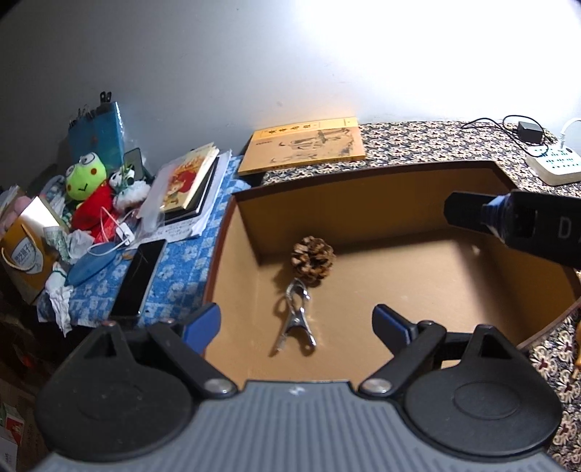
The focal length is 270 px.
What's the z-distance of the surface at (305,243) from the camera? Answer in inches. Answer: 12.2
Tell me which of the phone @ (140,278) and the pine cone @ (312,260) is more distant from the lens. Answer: phone
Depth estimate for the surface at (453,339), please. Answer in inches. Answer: 3.1
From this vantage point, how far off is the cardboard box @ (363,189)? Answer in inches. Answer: 11.3
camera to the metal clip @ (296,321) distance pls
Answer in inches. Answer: 10.9
